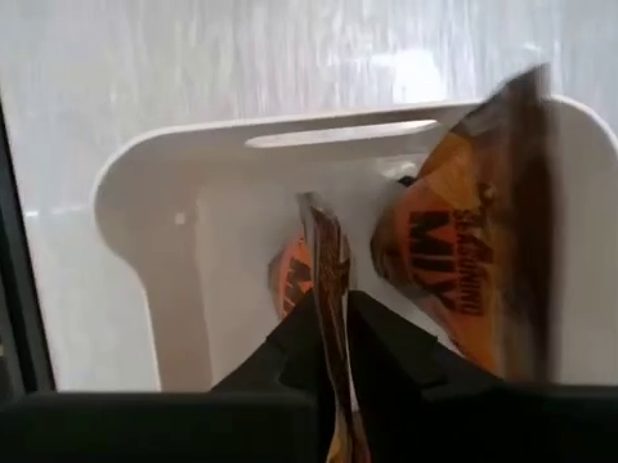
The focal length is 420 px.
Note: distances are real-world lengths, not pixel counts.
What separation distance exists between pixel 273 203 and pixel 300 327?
4.48 inches

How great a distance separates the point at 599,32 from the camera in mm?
184

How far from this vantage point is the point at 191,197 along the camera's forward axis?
184 mm

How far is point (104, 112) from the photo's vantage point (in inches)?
7.20

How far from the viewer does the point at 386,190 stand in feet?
0.616

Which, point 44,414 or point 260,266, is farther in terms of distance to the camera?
point 260,266

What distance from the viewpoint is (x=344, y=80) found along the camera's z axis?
0.184 m

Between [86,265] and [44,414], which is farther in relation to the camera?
[86,265]

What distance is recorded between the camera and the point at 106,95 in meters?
0.182

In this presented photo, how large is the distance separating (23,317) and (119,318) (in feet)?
0.146

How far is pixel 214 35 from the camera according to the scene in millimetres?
180

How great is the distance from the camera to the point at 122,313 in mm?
194

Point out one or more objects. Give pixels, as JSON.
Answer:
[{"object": "orange-brown packet", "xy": [325, 278]}, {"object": "white tray", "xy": [133, 205]}]

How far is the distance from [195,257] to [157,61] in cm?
8.9

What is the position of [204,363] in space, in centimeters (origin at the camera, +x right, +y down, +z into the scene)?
(-4.9, 6.2, 19.2)

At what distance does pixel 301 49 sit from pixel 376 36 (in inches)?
1.30

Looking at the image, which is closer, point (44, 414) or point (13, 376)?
point (44, 414)

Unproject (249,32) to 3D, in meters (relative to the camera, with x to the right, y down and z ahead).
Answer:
(-0.026, -0.087, 0.180)
